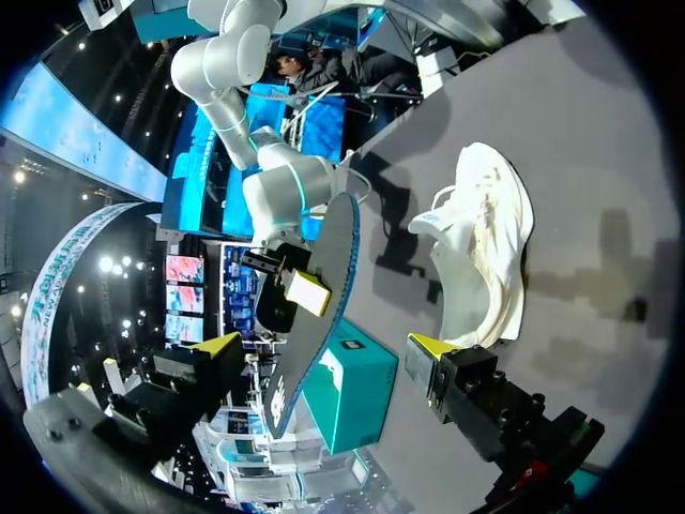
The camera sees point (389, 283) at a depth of 54.4 centimetres.
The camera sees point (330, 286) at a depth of 16.8 centimetres.
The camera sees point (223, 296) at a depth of 547.8 centimetres.
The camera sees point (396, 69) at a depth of 110.9 centimetres.
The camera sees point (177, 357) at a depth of 6.2 centimetres.
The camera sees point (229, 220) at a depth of 266.2 centimetres.
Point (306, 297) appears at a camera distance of 17.5 centimetres.
